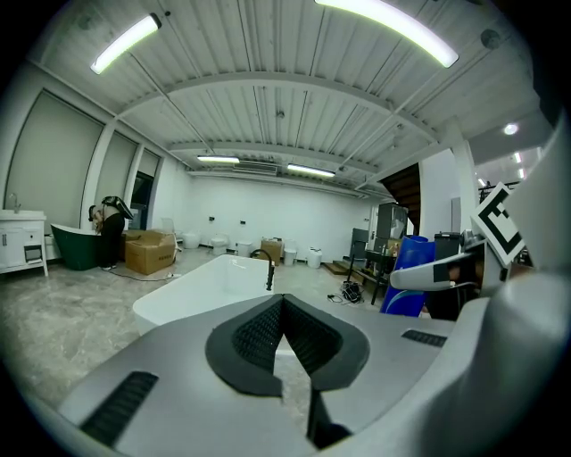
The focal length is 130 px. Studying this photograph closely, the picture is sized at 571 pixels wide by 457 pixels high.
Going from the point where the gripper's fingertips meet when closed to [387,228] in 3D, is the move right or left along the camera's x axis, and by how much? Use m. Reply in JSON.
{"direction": "right", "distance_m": 2.406}

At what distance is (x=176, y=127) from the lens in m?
2.022

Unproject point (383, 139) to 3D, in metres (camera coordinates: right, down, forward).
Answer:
(1.882, -1.678, 1.829)

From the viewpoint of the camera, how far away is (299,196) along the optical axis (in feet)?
14.178

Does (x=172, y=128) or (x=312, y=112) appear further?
(x=172, y=128)

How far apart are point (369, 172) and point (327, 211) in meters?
1.868

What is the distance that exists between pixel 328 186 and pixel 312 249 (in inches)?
79.35

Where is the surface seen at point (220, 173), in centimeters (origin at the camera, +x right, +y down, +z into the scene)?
(-187.8, -181.5, 385.4)

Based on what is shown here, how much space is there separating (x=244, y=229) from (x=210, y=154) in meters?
2.442

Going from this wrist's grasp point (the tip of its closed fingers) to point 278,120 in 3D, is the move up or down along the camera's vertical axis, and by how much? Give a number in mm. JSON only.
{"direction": "up", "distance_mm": 1970}

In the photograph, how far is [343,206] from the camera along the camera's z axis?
4334mm

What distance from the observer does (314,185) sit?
12.778 ft

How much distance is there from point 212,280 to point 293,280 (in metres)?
1.713

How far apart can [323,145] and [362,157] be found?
0.979 meters

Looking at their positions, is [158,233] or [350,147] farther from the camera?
[350,147]

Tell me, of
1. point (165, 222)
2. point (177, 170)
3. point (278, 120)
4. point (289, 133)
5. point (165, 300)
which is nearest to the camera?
point (165, 300)

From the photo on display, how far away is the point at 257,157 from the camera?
342.5cm

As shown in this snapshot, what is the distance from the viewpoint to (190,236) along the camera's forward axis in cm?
368.8

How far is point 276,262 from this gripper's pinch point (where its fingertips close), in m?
3.561

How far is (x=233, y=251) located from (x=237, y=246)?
65.5 centimetres

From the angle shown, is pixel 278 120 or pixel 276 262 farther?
pixel 276 262

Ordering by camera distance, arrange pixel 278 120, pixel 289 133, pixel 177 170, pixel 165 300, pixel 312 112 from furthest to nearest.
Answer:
pixel 177 170
pixel 289 133
pixel 278 120
pixel 312 112
pixel 165 300

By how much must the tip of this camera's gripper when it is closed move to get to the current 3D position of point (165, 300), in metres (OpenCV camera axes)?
(-0.729, 0.382, 0.525)

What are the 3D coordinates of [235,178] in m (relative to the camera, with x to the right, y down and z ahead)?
(-1.540, -1.804, 4.271)

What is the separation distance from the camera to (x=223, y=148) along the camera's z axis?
268.2 centimetres

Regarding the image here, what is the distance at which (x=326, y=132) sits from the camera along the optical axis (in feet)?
6.829

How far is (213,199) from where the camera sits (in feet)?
14.079
